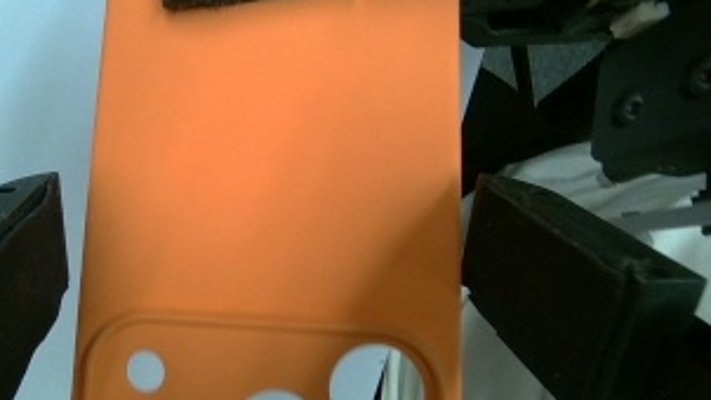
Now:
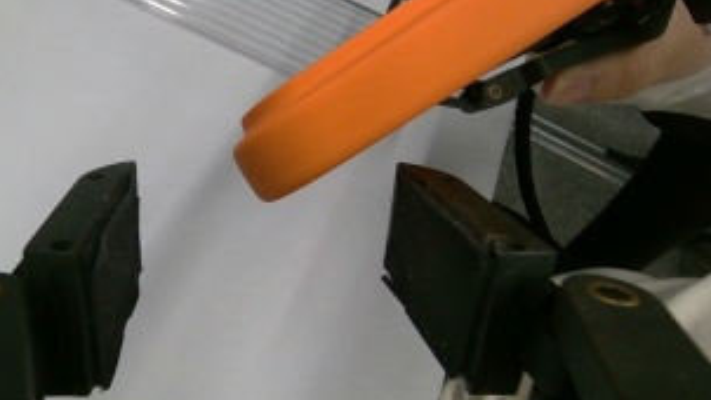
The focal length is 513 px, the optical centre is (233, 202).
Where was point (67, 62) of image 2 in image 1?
out of view
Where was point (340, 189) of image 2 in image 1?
hidden
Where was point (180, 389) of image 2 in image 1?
hidden
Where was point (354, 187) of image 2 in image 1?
hidden
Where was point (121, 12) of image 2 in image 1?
out of view
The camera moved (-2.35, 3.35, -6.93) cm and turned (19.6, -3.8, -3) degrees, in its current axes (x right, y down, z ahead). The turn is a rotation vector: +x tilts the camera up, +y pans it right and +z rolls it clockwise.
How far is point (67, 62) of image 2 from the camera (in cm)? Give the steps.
Same point in image 1: out of view, so can't triangulate
Estimated depth ≈ 32.3 cm
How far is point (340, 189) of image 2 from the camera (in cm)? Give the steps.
Same point in image 1: hidden, so can't triangulate
Estimated depth ≈ 30.8 cm
